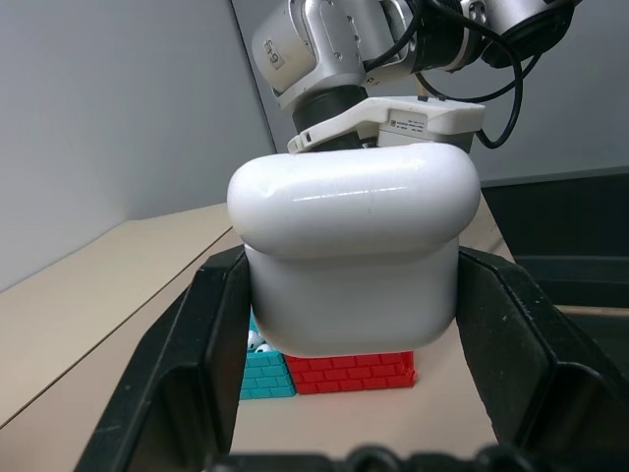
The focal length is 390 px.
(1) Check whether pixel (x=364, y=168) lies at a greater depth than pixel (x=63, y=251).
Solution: No.
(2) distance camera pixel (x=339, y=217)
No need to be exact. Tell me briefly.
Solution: Close to 0.08 m.
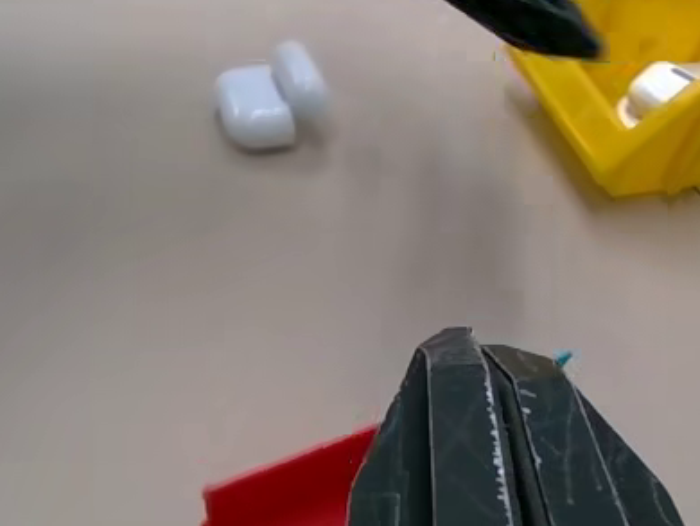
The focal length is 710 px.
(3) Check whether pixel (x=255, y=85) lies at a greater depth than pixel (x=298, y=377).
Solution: Yes.
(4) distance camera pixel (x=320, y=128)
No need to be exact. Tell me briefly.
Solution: Close to 0.39 m.
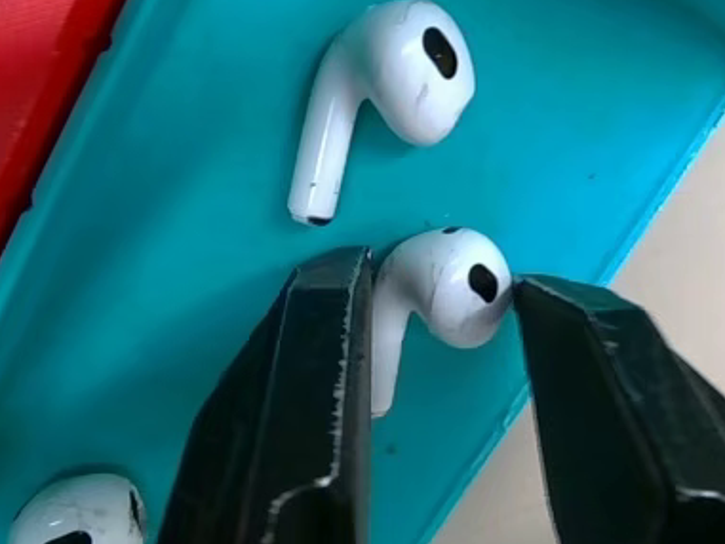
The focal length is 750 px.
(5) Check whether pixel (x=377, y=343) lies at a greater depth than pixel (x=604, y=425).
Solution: Yes.
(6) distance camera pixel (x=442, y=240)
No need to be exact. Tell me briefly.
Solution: Close to 0.10 m.
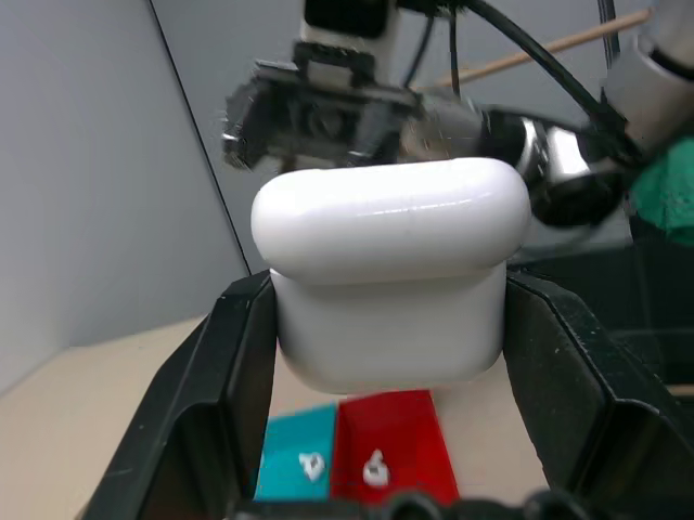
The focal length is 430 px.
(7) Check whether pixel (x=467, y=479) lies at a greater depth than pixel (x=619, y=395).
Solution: Yes.
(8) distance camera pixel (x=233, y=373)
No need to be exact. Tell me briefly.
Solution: Close to 0.06 m.
